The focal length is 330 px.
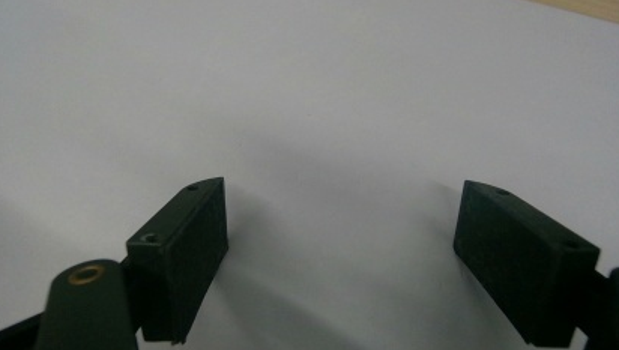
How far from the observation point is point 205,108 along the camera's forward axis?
0.430 feet

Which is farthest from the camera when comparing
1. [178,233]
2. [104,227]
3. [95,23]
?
[95,23]

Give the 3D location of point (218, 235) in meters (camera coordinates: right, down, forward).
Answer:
(-0.023, 0.015, 0.081)

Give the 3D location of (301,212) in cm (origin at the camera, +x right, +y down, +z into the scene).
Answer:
(-0.3, 1.2, 10.8)

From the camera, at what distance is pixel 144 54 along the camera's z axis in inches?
5.78

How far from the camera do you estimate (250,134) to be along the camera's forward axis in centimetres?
12.4

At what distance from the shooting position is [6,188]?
112 mm

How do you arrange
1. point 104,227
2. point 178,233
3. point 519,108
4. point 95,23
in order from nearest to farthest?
point 178,233 → point 104,227 → point 519,108 → point 95,23

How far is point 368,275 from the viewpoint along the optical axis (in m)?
0.098

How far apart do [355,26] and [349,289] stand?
124 mm

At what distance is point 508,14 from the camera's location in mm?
165

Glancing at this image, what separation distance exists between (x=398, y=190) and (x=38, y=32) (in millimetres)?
180

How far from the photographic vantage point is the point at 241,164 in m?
0.118

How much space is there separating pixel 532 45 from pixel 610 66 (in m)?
0.033

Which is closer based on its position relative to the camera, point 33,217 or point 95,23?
point 33,217

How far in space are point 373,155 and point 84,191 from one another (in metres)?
0.102

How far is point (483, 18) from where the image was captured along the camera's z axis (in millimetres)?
163

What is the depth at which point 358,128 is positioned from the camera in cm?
12.7

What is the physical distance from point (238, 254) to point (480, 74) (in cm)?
12.6

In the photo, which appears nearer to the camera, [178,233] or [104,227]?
[178,233]

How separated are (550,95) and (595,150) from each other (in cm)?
2.9

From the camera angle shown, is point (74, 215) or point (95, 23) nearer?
point (74, 215)

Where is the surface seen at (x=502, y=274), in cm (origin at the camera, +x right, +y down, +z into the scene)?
(4.2, 2.2, 7.1)
